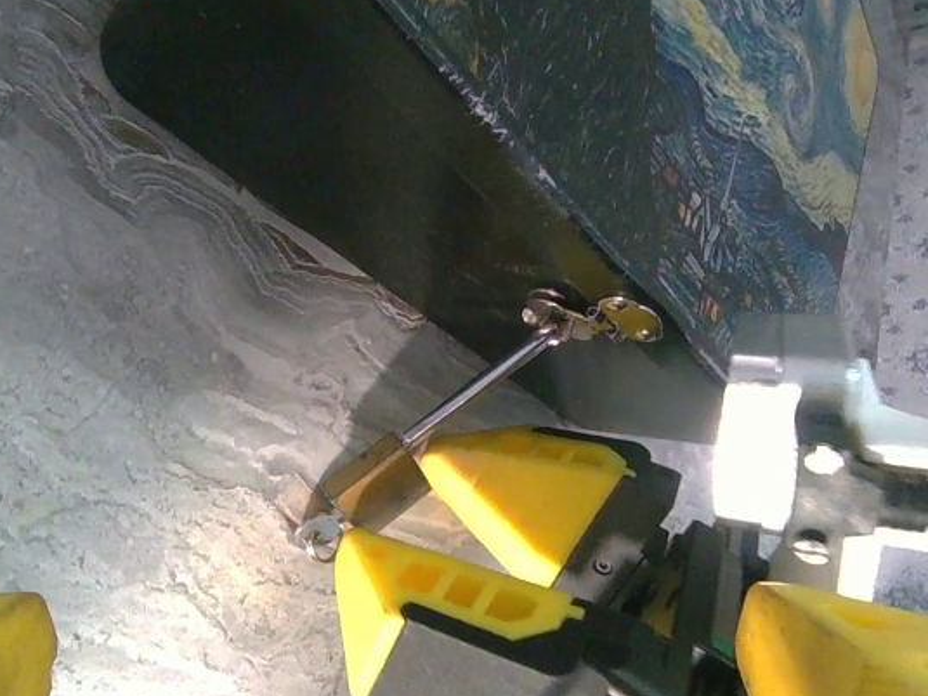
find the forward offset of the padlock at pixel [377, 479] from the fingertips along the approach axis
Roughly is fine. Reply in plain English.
0.09 m.
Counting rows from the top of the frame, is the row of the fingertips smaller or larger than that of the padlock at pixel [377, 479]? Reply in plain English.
The row number is larger for the fingertips.
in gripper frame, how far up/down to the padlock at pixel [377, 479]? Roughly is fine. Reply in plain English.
Shift 0.04 m down.
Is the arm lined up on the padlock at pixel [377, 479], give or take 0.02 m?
No.
